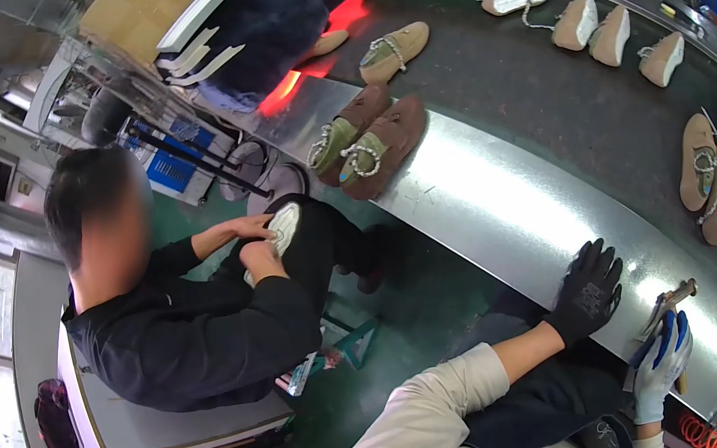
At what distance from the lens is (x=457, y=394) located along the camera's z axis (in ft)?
1.116

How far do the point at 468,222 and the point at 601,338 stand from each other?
31.1 cm

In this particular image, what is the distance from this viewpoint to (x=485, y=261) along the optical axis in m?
0.476

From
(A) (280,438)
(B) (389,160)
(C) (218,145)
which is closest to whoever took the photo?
(B) (389,160)

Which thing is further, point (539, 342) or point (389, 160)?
point (389, 160)

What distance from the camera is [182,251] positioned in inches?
28.92

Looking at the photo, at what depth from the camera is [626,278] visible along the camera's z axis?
0.335 meters

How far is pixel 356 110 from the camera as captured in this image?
0.591 metres

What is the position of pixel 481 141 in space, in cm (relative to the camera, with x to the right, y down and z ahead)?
(23.2, -15.7, 52.6)

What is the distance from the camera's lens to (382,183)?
1.900ft

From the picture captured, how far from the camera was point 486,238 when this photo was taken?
47.7cm

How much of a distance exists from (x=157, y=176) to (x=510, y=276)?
187.9cm

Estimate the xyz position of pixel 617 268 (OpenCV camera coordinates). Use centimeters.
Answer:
(39.3, 6.7, 33.2)

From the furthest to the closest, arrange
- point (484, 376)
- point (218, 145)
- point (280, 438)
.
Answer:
point (218, 145), point (280, 438), point (484, 376)

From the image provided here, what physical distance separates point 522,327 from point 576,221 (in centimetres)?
59.5

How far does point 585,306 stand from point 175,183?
2.016 meters

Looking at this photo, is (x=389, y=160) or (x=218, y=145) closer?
(x=389, y=160)

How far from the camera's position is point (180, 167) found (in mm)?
1615

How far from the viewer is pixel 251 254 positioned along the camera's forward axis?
563mm

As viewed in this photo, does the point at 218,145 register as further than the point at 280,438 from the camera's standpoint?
Yes

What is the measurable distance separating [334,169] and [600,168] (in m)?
0.527

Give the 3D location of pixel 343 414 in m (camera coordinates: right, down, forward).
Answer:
(-0.070, 0.839, 1.144)

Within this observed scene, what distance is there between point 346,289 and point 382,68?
90.3 centimetres
